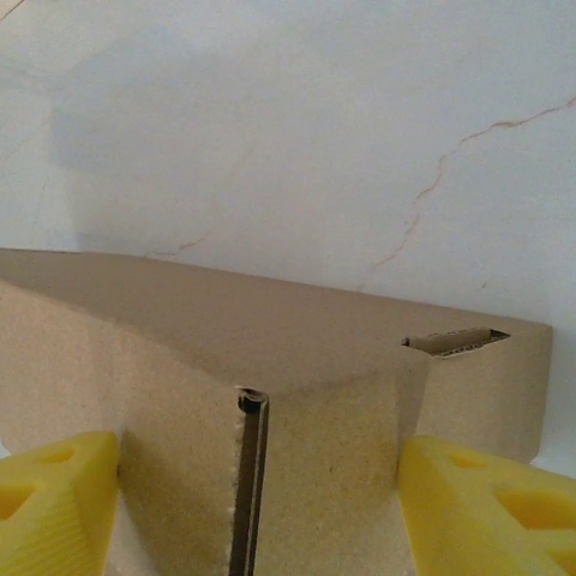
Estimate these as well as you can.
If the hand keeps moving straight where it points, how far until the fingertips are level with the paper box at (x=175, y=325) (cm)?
2.3 centimetres
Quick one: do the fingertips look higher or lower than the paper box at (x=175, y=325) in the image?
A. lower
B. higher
A.
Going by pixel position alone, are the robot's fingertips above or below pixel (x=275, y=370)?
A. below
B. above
A.
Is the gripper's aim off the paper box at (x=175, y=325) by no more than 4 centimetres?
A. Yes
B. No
A.
